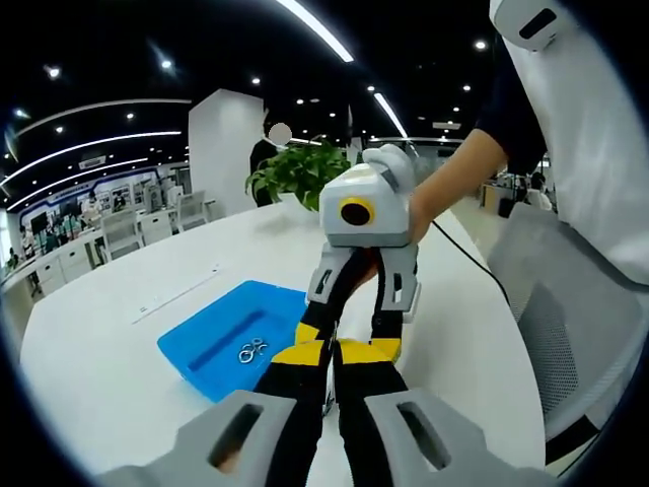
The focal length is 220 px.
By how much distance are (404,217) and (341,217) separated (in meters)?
0.051

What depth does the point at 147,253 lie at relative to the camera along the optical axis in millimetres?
601

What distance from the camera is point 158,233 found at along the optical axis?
75.61 inches

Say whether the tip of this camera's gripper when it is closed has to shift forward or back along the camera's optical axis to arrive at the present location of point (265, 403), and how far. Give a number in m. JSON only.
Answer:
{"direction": "back", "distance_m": 0.065}

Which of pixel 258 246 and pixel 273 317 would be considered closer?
pixel 273 317

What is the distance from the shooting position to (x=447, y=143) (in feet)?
15.440

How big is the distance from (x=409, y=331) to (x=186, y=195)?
9.566 ft

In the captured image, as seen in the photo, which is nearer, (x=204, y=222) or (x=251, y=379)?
(x=251, y=379)

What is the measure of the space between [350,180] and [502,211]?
5863 millimetres

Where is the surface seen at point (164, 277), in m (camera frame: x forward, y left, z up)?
(0.411, 0.405, -0.082)

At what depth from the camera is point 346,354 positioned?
0.088 meters

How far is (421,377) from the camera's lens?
0.569 feet

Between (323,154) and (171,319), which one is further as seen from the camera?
(323,154)

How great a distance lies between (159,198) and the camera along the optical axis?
2488 millimetres

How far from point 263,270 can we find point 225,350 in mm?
243

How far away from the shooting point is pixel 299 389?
62 millimetres

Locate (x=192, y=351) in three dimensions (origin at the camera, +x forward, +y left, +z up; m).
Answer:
(0.191, 0.161, -0.127)

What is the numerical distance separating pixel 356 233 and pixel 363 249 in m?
0.025

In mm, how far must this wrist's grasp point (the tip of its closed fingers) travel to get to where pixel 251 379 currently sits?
86

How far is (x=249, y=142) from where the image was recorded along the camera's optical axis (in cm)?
314.8

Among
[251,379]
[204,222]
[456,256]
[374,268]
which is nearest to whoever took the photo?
[251,379]

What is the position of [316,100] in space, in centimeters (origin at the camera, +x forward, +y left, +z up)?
(384.4, 25.4, 306.8)

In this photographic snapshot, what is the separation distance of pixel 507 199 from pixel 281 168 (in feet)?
18.542

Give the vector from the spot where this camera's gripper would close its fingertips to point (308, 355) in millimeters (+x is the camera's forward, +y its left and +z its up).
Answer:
(-25, 13, 6)

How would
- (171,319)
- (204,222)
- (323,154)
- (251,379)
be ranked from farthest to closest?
(204,222) → (323,154) → (171,319) → (251,379)

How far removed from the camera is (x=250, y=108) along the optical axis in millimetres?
3042

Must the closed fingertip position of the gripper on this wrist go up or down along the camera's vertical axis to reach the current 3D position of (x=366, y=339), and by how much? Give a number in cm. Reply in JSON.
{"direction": "down", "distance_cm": 5.8}
